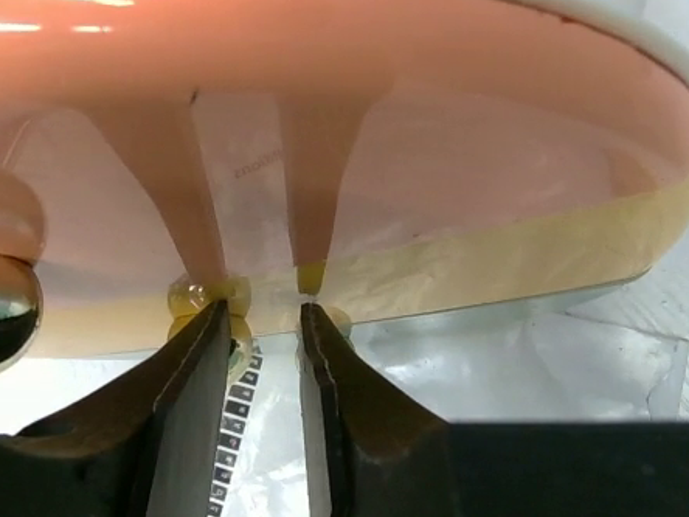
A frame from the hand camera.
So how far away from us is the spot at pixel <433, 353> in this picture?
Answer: 0.270 m.
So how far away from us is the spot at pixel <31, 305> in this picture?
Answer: 0.099 m.
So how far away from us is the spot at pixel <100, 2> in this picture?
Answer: 0.060 m.
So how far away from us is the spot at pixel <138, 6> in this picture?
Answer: 0.061 m.
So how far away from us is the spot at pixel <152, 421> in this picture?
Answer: 0.077 m.
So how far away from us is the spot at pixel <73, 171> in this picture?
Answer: 0.080 m.
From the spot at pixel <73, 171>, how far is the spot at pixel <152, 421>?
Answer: 0.035 m.
